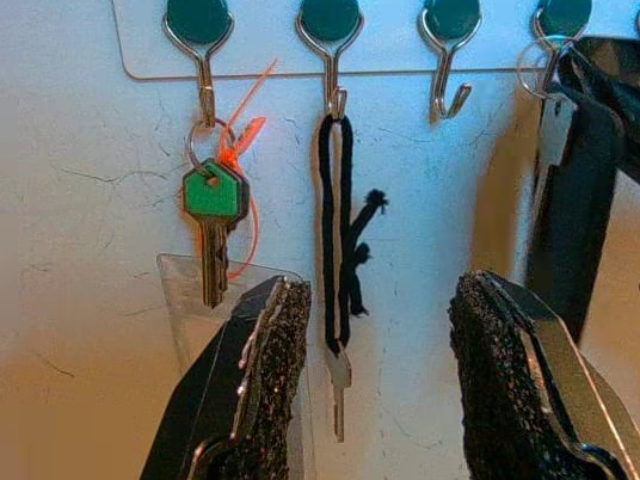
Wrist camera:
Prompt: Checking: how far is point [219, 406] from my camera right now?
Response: roughly 7.1 cm

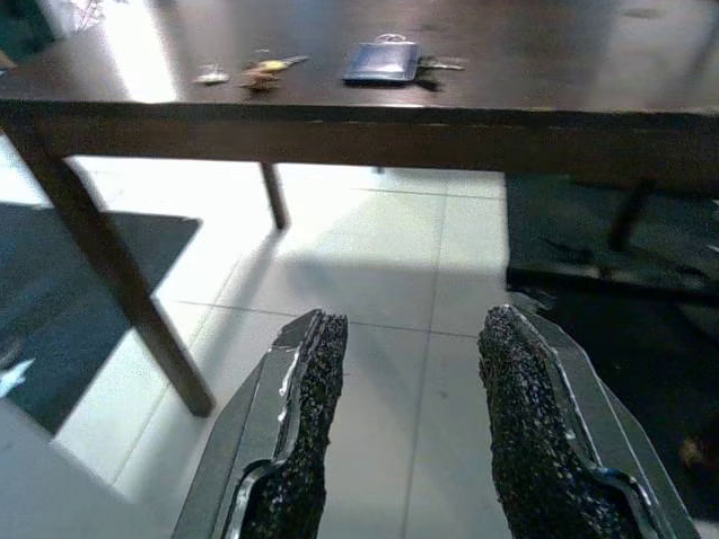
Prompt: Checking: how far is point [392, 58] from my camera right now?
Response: roughly 50.0 cm

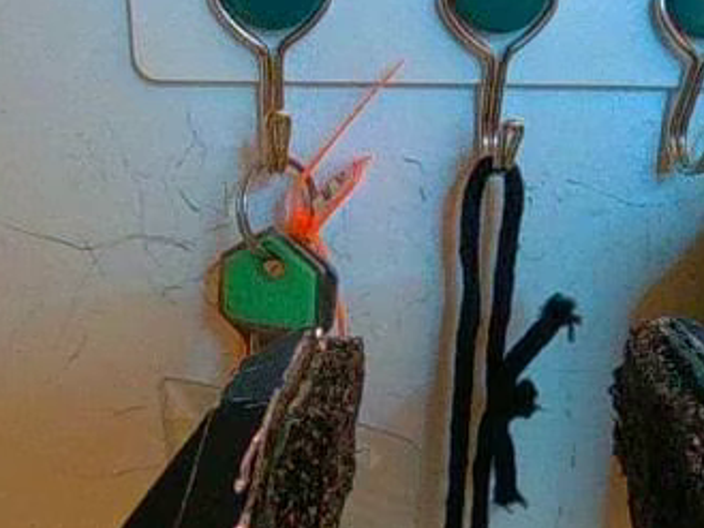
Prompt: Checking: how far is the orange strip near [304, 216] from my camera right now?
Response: roughly 13.2 cm

